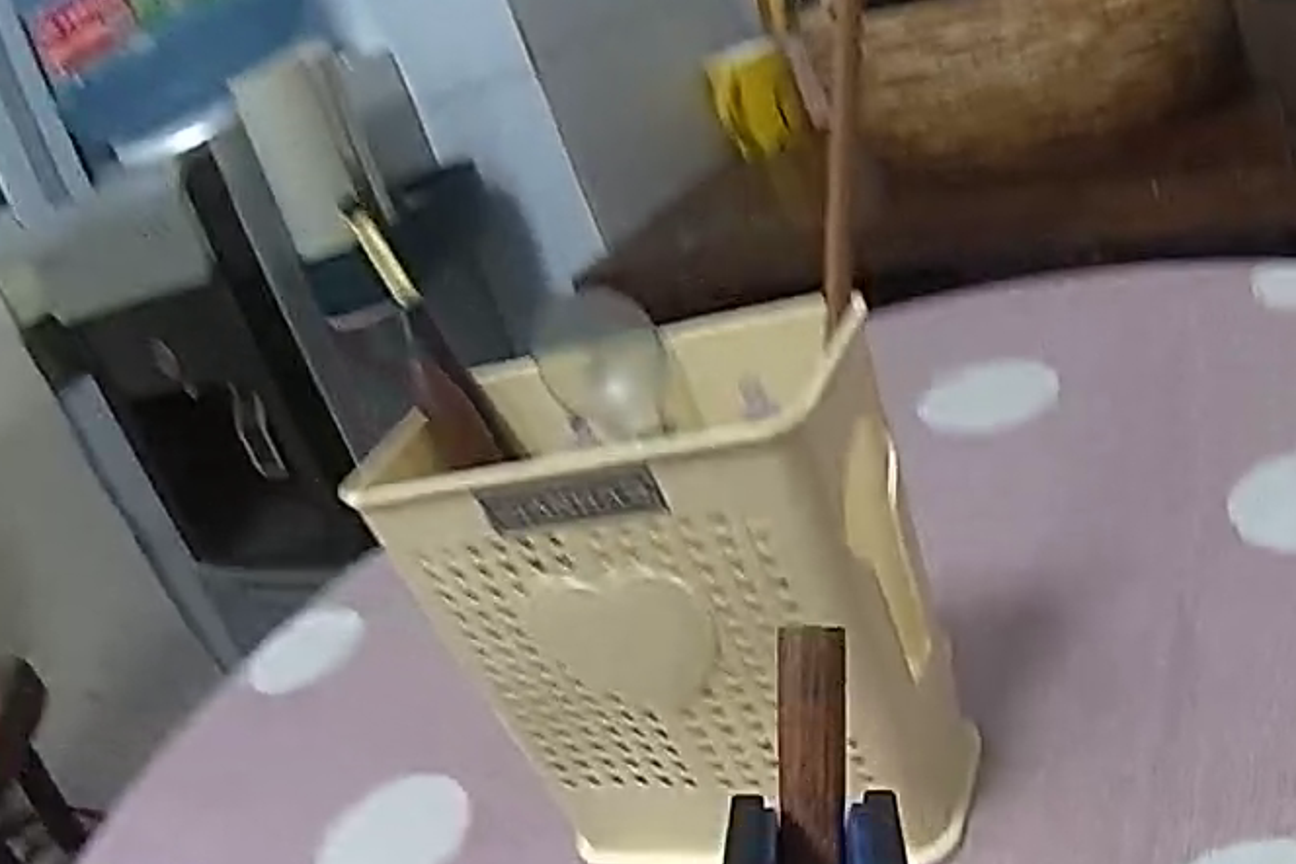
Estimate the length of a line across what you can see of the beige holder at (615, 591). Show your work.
Real span ~ 13.4 cm
Edge pixels: (477, 678), (919, 560)
Span in the image = sqrt((919 - 477)**2 + (678 - 560)**2) = 457 px
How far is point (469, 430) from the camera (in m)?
0.35
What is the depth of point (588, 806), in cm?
37.7
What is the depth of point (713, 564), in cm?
29.4
